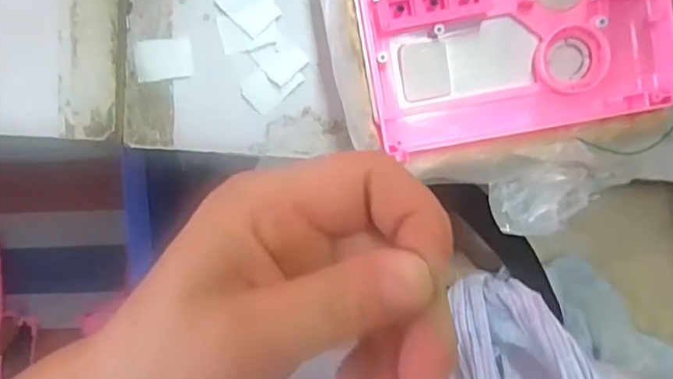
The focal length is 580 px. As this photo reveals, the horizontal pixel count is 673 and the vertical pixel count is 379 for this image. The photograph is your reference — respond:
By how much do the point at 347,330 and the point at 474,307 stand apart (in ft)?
0.414

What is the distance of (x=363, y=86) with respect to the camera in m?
0.265

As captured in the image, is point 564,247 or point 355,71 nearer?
point 355,71

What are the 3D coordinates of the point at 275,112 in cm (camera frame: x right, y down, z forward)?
(-3.3, -4.1, 30.2)

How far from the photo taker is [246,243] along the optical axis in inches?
6.51

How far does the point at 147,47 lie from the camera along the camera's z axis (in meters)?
0.299

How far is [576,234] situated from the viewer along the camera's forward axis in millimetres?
375

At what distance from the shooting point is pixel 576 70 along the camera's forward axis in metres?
0.280

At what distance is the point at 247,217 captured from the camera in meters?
0.165

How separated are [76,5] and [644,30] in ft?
0.892

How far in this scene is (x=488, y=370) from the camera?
0.229 meters

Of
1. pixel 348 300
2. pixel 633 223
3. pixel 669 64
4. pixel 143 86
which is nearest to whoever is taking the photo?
pixel 348 300

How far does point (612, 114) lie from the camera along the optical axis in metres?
0.273

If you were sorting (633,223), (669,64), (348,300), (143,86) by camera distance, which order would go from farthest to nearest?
(633,223)
(143,86)
(669,64)
(348,300)

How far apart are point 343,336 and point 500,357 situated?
12.1cm

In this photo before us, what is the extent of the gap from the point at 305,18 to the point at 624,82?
0.156m

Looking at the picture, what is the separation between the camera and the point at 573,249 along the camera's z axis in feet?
1.236

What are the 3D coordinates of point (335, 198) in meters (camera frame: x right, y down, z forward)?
(-0.001, 0.002, 0.166)

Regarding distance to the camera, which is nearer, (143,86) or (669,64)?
(669,64)

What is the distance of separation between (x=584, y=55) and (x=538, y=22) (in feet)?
0.087

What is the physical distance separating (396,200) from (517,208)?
0.453ft

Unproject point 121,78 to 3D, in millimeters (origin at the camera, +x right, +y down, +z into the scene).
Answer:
(-111, -57, 293)

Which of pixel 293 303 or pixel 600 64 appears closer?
pixel 293 303
